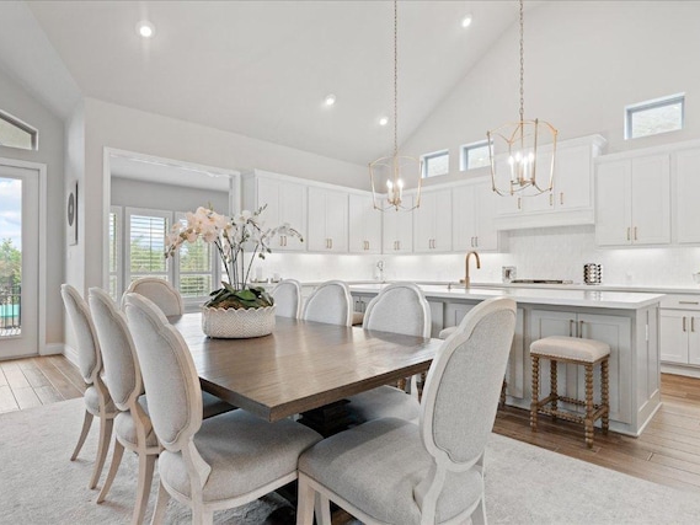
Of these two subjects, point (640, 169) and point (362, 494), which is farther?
point (640, 169)

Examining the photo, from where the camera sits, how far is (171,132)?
16.0ft

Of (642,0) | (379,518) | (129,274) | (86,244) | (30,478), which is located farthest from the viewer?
(129,274)

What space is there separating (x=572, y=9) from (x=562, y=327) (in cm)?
480

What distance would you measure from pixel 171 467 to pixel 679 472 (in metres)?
2.68

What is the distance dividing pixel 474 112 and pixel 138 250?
640 centimetres

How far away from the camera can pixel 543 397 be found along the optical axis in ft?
10.4

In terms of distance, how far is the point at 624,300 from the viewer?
286 cm

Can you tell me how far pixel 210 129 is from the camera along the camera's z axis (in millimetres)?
5249

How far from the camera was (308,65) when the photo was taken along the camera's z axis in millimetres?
5091

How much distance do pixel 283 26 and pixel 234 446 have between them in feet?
14.6

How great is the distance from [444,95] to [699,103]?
10.9 ft

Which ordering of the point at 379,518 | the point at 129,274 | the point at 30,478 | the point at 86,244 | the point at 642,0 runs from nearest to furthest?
the point at 379,518, the point at 30,478, the point at 86,244, the point at 642,0, the point at 129,274

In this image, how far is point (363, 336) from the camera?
224 centimetres

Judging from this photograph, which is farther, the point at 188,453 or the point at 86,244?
the point at 86,244

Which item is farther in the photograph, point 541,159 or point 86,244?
point 541,159

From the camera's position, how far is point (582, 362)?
2.65 metres

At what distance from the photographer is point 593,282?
516 centimetres

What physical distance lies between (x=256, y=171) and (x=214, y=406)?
3.87m

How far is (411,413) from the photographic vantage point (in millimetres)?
2042

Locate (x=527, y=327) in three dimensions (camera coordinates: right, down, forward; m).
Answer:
(1.39, 0.51, 3.28)

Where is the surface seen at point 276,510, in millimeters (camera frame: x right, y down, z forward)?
(-349, 1171, 1925)

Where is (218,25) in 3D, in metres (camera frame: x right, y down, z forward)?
(-1.34, -2.42, 4.14)
